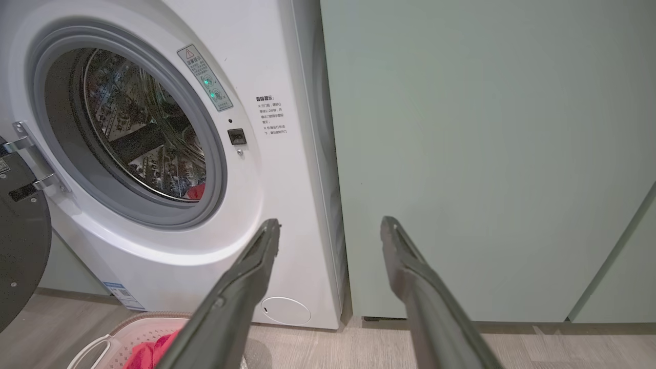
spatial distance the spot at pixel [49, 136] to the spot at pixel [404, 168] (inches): 23
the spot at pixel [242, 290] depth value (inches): 3
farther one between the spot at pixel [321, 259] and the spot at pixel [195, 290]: spot at pixel [195, 290]
